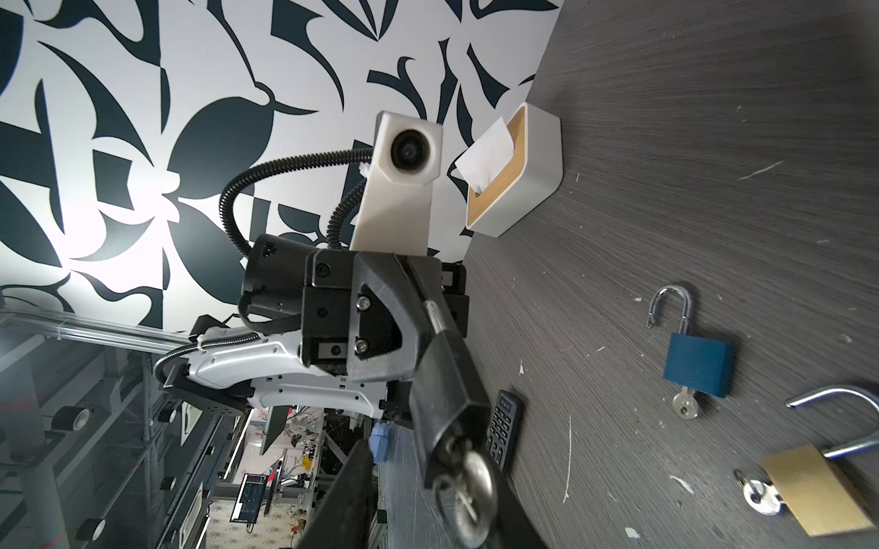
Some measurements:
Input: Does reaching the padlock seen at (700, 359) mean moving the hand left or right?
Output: Right
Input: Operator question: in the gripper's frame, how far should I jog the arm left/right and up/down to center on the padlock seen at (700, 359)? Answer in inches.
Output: Right 7.8 inches, then down 2.2 inches
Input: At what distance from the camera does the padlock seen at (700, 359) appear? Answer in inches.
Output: 8.4 inches
